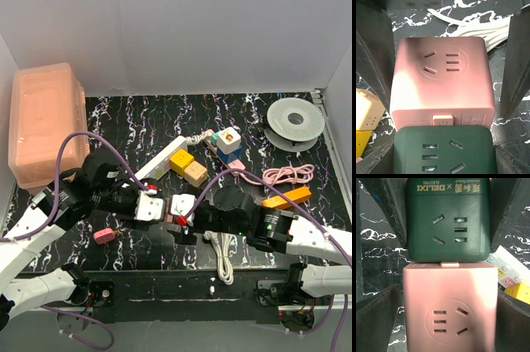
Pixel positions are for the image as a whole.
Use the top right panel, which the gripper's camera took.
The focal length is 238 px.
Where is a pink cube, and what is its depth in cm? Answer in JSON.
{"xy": [441, 78], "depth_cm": 13.4}
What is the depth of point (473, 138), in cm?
12.8
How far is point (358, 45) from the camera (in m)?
0.111
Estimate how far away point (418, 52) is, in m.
0.144
